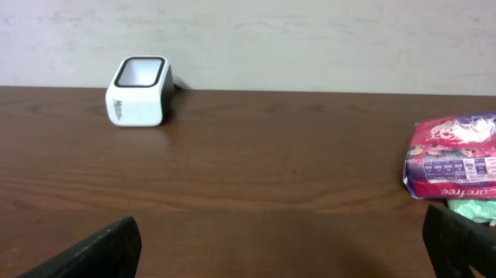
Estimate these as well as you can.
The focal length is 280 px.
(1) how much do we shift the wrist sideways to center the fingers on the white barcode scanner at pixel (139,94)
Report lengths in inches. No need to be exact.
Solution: Left: 8 inches.
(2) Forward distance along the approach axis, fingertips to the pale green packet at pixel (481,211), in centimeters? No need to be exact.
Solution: 17 centimeters.
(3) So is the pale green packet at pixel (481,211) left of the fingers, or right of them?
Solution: Right.
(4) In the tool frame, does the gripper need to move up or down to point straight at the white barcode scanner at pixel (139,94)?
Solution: Down.
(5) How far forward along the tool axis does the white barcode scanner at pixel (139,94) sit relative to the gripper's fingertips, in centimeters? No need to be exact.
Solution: 35 centimeters.
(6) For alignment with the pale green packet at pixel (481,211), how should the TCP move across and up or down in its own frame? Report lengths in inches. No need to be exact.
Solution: Right: 9 inches and down: 5 inches.
